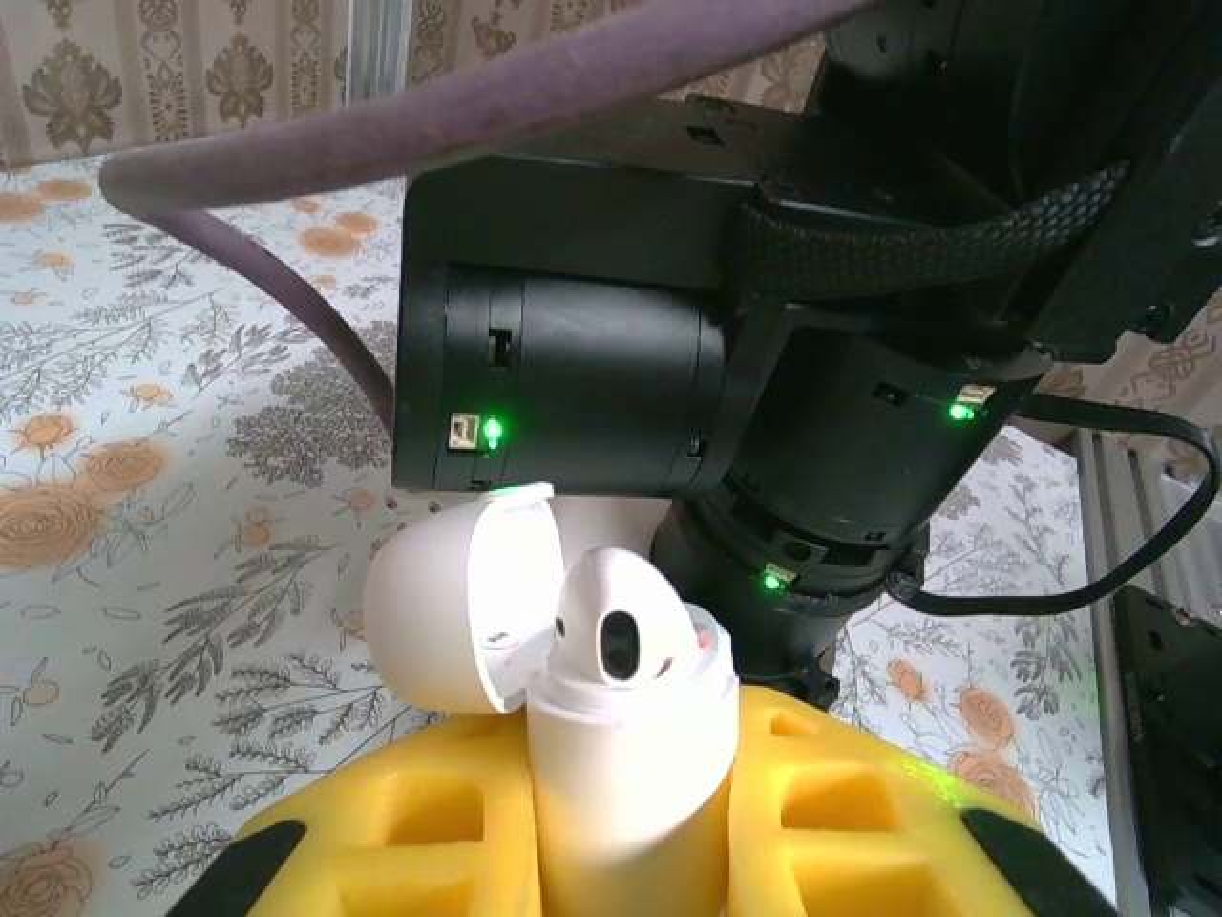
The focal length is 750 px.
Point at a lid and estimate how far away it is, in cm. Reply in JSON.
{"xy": [449, 602], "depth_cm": 6.6}
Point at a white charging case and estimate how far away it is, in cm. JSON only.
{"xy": [631, 765], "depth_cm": 6.4}
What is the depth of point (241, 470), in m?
0.33
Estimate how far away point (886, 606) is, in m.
0.38
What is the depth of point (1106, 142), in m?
0.10
